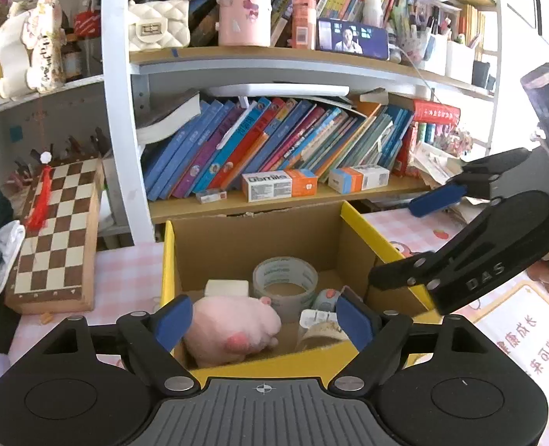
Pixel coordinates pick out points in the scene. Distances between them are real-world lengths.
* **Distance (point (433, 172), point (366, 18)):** 36.9 centimeters
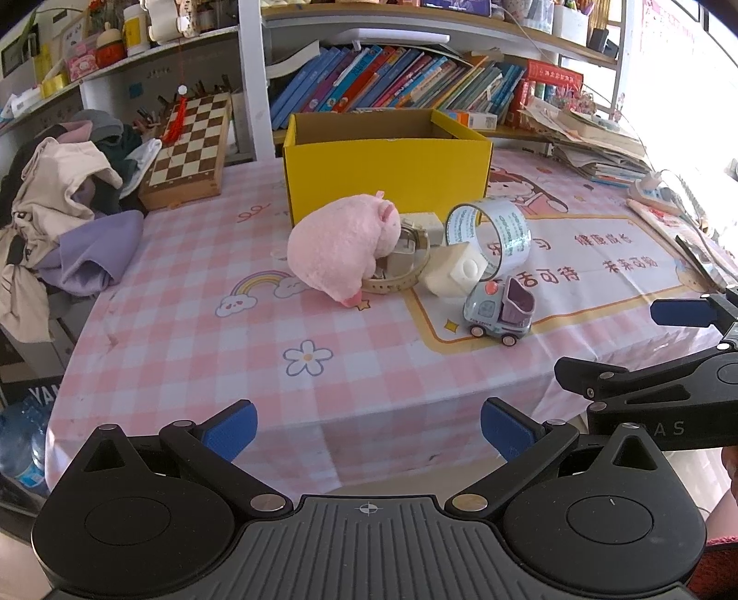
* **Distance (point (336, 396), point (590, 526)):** 21.6 centimeters
